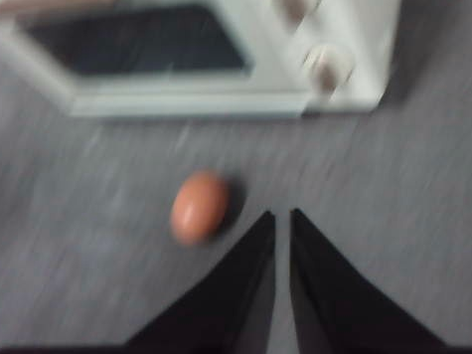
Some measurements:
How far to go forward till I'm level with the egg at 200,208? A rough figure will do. about 8 in
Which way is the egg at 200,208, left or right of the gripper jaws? left
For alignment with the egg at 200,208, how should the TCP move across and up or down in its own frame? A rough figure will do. left 2 in, then down 5 in
